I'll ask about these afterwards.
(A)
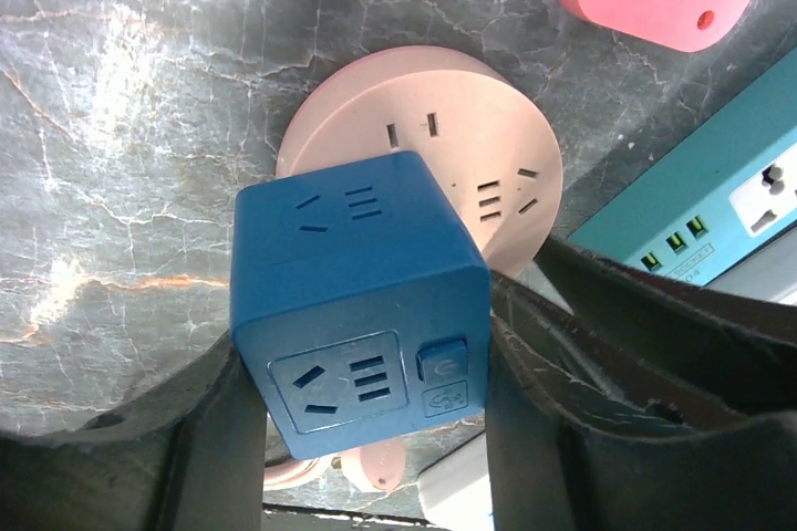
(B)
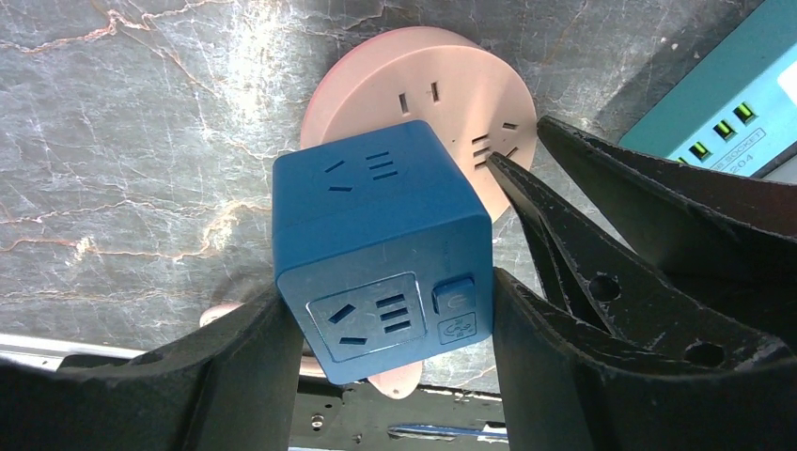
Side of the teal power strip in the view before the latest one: right.
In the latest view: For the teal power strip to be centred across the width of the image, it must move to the left.
